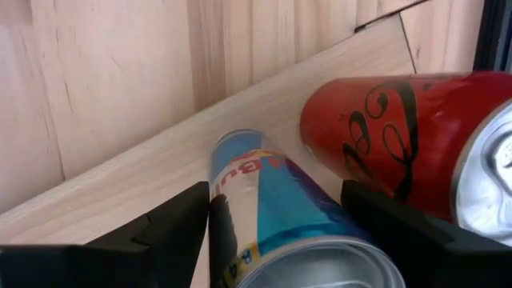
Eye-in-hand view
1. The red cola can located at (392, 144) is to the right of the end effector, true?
yes
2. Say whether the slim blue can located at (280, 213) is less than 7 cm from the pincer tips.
yes
